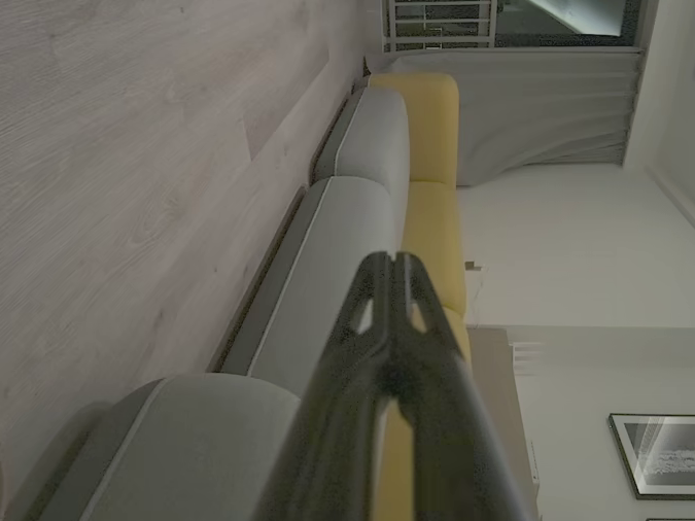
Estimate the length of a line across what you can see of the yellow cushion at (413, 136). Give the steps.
Real size ≈ 65.8 cm
Opposite edges: (413, 73), (413, 180)
Size in the image = 180 - 73 = 107 px
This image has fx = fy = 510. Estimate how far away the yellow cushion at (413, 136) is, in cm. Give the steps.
Depth = focal length * real size / size in the image = 510 * 65.8 / 107 = 313.6 cm
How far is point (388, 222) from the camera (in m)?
1.785
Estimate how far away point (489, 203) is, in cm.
365.5
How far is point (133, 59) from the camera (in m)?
0.846
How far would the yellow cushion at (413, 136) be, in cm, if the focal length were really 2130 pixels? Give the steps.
Depth = focal length * real size / size in the image = 2130 * 65.8 / 107 = 1309.9 cm
